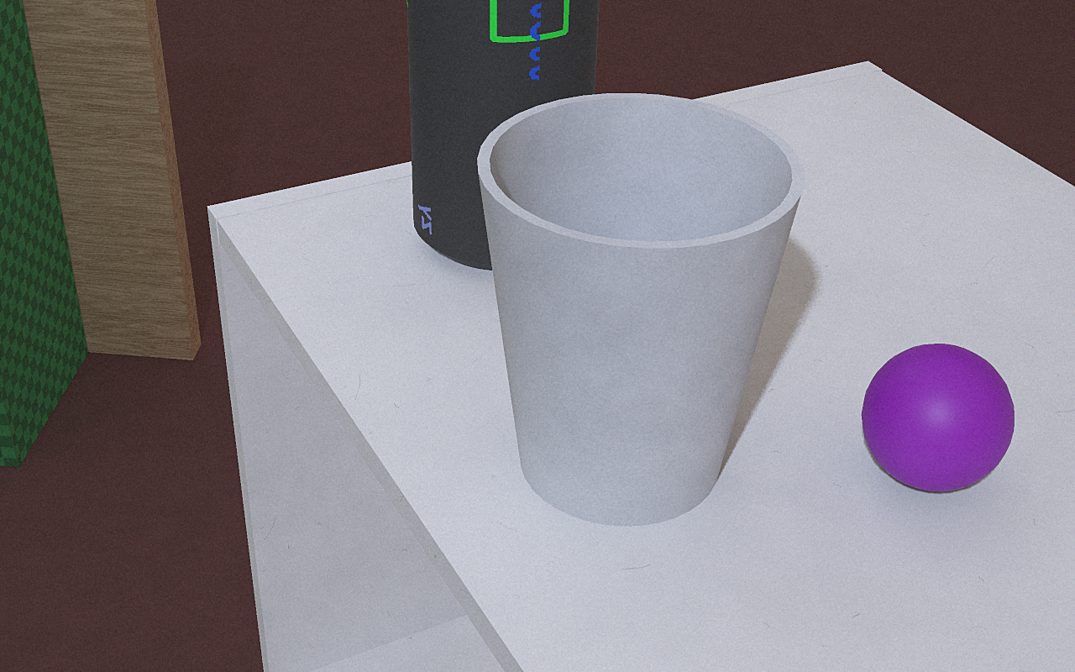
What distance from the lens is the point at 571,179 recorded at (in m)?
0.390

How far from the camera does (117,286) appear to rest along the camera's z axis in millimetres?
2729

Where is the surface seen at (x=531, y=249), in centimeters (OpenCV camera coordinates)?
(-0.1, -2.0, 33.5)

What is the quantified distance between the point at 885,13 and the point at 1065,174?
1.025 metres

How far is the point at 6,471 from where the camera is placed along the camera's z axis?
8.314ft

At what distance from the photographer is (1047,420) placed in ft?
1.396

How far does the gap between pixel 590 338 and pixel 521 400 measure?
40mm

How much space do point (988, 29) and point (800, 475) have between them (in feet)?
13.645

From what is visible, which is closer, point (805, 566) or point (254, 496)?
point (805, 566)

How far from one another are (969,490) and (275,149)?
3272 millimetres

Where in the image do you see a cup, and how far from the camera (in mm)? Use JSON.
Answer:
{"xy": [631, 314], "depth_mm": 334}

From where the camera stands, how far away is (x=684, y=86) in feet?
12.771

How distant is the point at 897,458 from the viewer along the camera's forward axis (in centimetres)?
38.2

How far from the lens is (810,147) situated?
0.565 metres

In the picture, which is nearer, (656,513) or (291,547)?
(656,513)

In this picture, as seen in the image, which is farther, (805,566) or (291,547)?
(291,547)

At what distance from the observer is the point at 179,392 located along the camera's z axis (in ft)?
8.962

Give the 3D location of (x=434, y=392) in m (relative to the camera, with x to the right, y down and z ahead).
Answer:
(-0.030, 0.017, 0.430)
